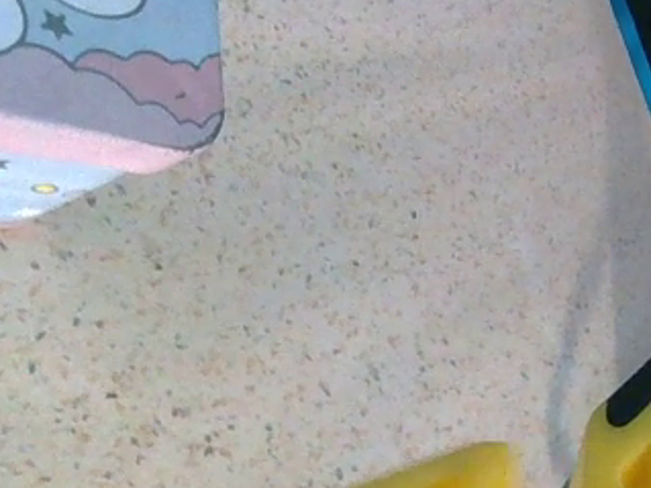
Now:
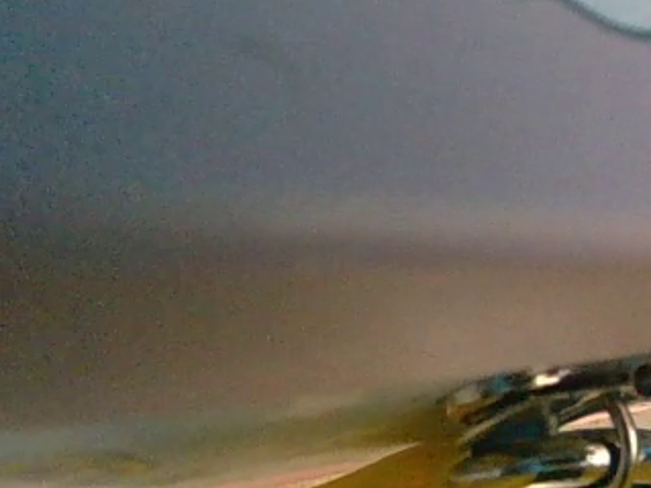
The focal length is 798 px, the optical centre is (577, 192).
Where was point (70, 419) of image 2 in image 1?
out of view
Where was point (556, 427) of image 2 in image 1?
out of view
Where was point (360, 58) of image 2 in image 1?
out of view
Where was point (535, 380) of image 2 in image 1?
out of view
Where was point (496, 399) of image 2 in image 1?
out of view
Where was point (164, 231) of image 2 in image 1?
out of view
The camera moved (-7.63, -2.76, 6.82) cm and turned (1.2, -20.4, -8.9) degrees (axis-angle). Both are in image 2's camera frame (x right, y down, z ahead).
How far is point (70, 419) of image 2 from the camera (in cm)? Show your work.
In image 1: out of view, so can't triangulate
Depth ≈ 4.8 cm
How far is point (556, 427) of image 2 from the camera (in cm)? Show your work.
In image 1: out of view, so can't triangulate
Depth ≈ 7.2 cm
